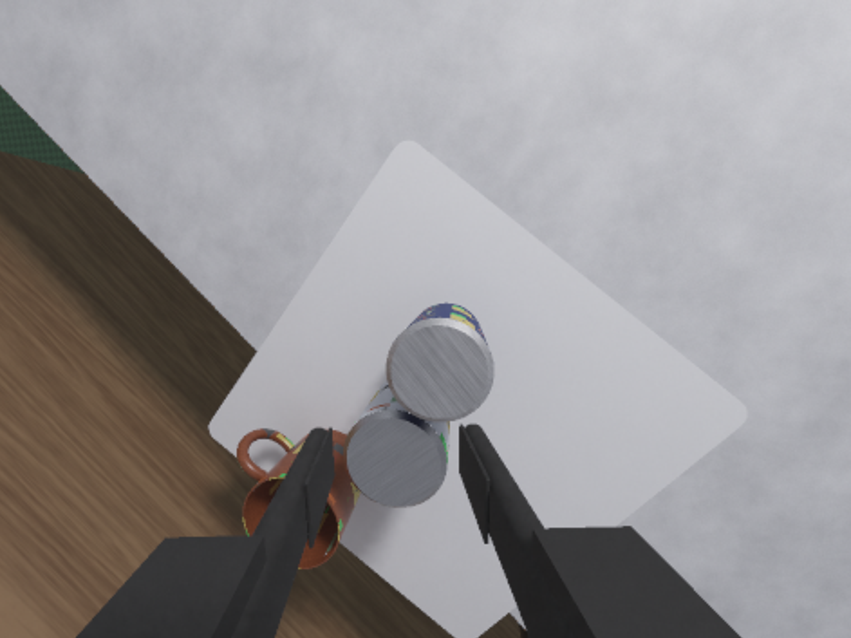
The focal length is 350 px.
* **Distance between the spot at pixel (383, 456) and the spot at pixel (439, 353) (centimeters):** 9
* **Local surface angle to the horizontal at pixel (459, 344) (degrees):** 1
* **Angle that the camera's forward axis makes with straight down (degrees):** 9
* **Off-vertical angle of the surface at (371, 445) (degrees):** 90
